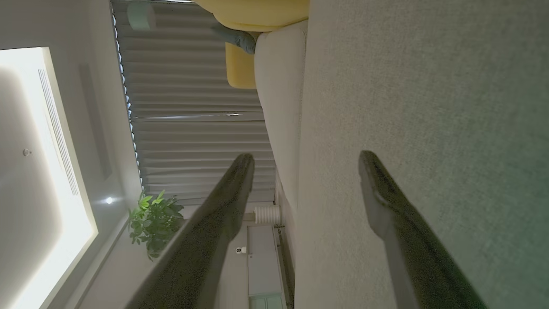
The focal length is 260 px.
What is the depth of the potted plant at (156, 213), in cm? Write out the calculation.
Actual size ≈ 70.1 cm
Endpoints: (135, 243), (169, 198)
Apparent size = √((169 − 135)² + (243 − 198)²) = 56 px
Distance from the camera = focal length × actual size ÷ apparent size = 260 × 70.1 ÷ 56 = 325.5 cm
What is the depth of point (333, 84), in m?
0.251
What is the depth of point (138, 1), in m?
2.782
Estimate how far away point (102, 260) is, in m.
3.138
